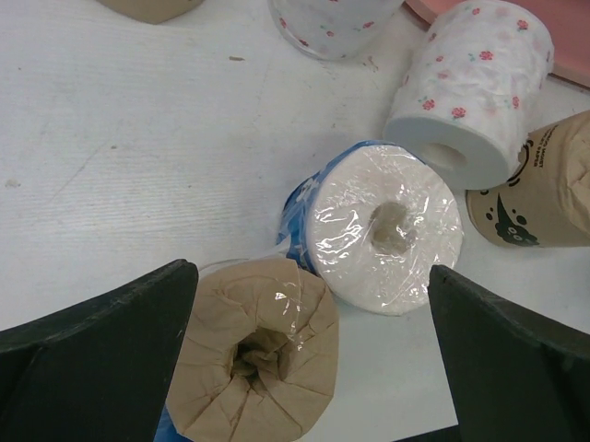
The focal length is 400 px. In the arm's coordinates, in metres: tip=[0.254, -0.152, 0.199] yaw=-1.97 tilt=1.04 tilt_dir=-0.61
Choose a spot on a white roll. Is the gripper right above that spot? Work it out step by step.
White roll: at (482, 66)
Going straight down, the gripper lands at: (270, 271)
Offset right in the picture ≈ 0.153 m
Offset up in the picture ≈ 0.149 m
Picture right, in the arm's axes = (cos(yaw), sin(yaw)) = (cos(-1.97), sin(-1.97)) = (-0.389, -0.921)
Picture up, in the arm's axes = (-sin(yaw), cos(yaw)) = (0.921, -0.389)
Move = offset right * picture right + offset up * picture up = 0.153 * (-0.389, -0.921) + 0.149 * (0.921, -0.389) = (0.078, -0.199) m
New position = tip + move = (0.254, -0.152) + (0.078, -0.199) = (0.332, -0.351) m
Length of the move = sqrt(0.078^2 + (-0.199)^2) = 0.214 m
Lined up (within 0.02 m)? 0.214 >= 0.02, so no
